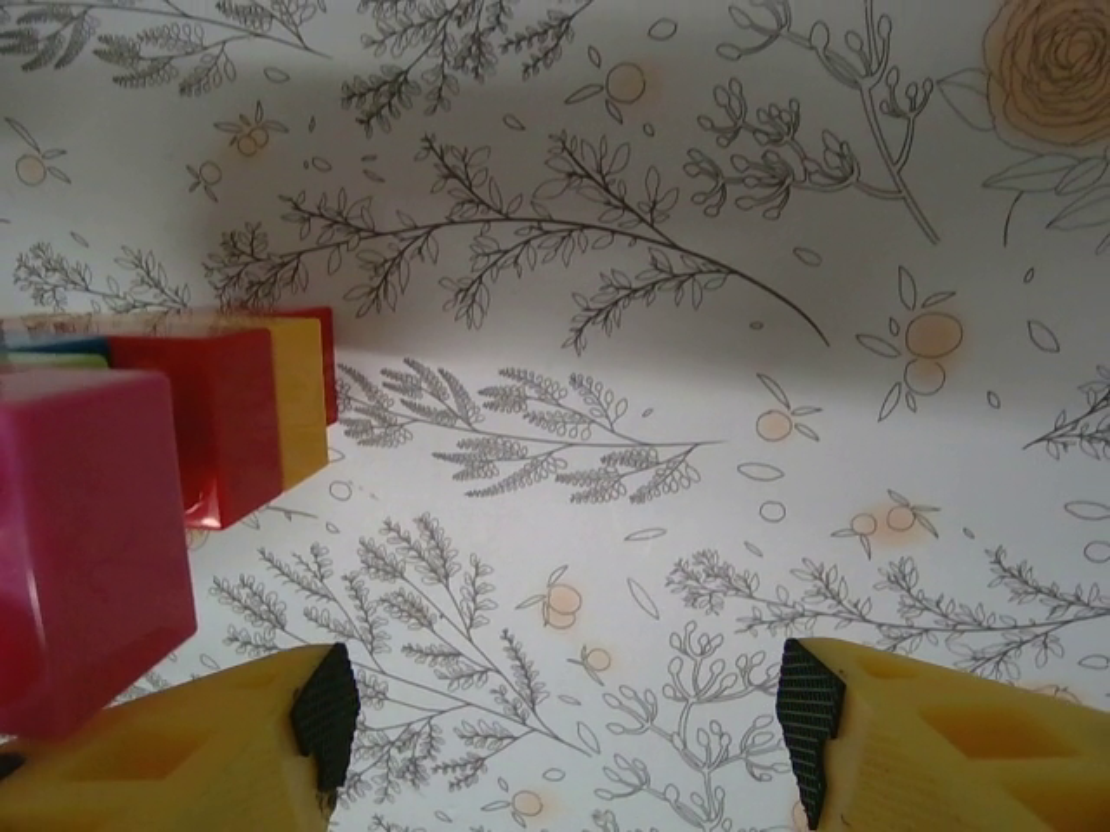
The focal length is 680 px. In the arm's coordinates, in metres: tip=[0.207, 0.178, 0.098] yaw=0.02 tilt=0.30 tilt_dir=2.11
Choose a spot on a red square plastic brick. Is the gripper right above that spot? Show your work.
Red square plastic brick: at (94, 555)
Going straight down, the gripper lands at: (613, 490)
Gap right in the picture ≈ -0.044 m
Gap up in the picture ≈ 0.027 m, after correcting for the viewing angle (in raw pixels, the point is below the landing spot)
Picture right, in the arm's axes = (cos(yaw), sin(yaw)) = (cos(0.02), sin(0.02)) = (1.000, 0.020)
Picture up, in the arm's axes = (-sin(yaw), cos(yaw)) = (-0.020, 1.000)
Move = gap right × picture right + gap up × picture up = -0.044 × (1.000, 0.020) + 0.027 × (-0.020, 1.000) = (-0.045, 0.026) m
New position = tip + move = (0.207, 0.178) + (-0.045, 0.026) = (0.162, 0.204) m
Distance to move = √((-0.045)² + 0.026²) = 0.052 m
Lined up (within 0.02 m)? 0.052 ≥ 0.02, so no
